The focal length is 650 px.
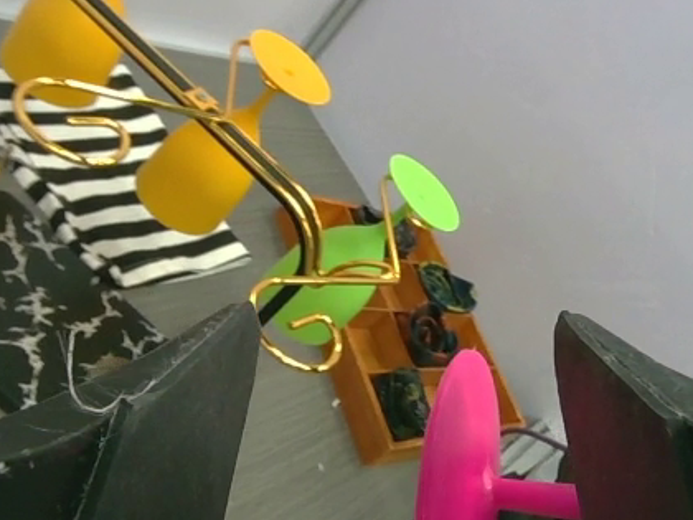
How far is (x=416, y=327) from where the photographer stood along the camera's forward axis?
2.627ft

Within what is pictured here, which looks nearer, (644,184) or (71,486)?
(71,486)

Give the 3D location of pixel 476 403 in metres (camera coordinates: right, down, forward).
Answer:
(0.035, 0.039, 0.172)

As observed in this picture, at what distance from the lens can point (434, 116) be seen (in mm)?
1001

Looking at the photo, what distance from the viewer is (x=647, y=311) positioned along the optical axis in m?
0.83

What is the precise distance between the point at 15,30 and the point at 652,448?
1.911 ft

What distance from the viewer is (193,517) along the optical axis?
110 mm

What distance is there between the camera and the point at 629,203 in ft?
2.72

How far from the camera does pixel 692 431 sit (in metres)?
0.07

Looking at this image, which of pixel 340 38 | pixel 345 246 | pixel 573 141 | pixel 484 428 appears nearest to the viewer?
pixel 484 428

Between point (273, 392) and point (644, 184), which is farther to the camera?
point (644, 184)

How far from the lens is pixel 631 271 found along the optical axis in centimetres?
83.9

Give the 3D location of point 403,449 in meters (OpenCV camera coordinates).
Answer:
(0.061, 0.200, 0.683)

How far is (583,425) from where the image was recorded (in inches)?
4.72

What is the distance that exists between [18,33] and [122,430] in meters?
0.55

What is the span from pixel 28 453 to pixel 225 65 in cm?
99.9

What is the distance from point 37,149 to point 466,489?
62.8 centimetres

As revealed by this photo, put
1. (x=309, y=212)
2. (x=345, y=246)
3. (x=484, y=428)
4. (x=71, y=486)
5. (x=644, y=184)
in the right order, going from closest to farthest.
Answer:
(x=71, y=486)
(x=484, y=428)
(x=309, y=212)
(x=345, y=246)
(x=644, y=184)

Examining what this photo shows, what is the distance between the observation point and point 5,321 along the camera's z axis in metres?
0.54

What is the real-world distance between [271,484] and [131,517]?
22.02 inches

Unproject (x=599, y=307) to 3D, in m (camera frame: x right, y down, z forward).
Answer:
(0.353, 0.067, 0.873)

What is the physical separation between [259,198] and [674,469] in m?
0.80

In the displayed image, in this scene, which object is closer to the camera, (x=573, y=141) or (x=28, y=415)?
(x=28, y=415)
